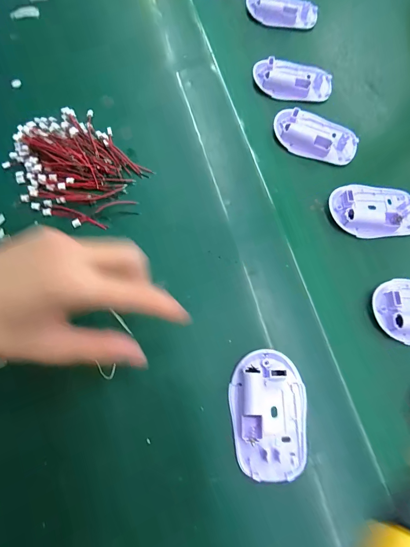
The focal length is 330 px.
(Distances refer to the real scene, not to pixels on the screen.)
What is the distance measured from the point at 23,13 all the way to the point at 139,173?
0.30 metres

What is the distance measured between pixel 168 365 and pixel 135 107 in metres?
0.30

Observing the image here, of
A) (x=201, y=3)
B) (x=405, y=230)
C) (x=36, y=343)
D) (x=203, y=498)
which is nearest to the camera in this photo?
(x=36, y=343)

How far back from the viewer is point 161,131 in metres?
0.37

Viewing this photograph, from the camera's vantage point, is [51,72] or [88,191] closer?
[88,191]

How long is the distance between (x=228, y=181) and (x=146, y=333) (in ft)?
0.58

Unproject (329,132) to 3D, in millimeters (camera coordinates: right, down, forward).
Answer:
(144, -163, 378)

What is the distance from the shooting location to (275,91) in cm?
39.3

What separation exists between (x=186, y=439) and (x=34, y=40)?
0.50 meters

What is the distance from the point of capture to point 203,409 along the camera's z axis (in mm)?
275

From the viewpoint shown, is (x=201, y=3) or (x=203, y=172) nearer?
(x=203, y=172)

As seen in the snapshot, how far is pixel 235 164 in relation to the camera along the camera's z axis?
1.151 feet

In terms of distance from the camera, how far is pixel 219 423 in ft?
0.89

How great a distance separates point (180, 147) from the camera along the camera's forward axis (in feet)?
1.19

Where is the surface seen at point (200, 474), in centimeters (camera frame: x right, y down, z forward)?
(-0.3, 15.9, 25.7)

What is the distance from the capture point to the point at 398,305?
11.75 inches

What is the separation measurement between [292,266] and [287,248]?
19 millimetres

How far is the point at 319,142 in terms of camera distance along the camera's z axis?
0.36m

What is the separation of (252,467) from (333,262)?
0.675 ft

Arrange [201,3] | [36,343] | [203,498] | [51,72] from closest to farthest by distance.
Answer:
[36,343] < [203,498] < [51,72] < [201,3]

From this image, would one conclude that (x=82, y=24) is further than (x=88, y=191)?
Yes

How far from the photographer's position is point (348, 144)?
36.7 centimetres

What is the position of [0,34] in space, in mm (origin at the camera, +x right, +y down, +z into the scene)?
(-264, -308, 420)
